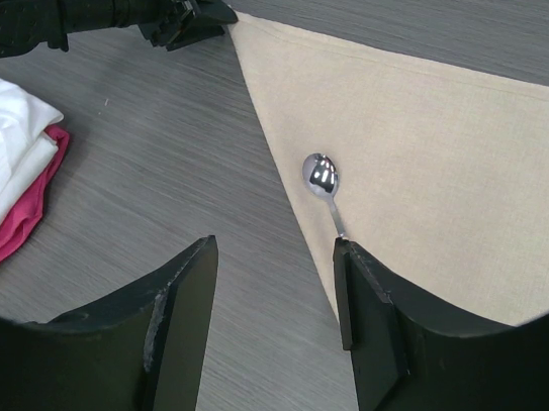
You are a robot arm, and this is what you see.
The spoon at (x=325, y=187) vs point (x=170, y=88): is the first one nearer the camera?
Yes.
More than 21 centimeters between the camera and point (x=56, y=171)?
Yes.
